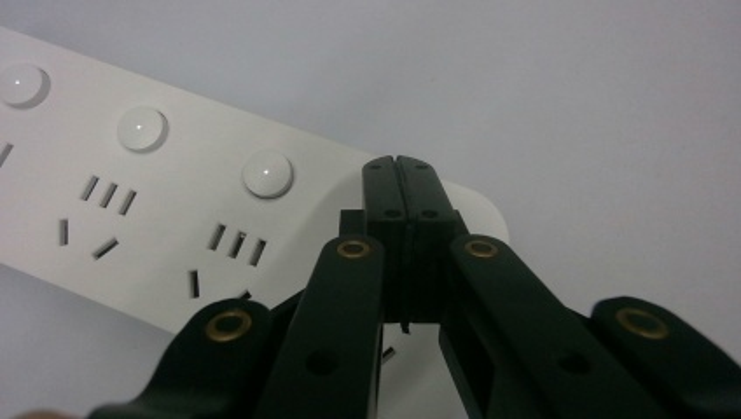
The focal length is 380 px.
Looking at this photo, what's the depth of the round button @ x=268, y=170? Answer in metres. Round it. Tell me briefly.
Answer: Roughly 0.11 metres from the viewpoint.
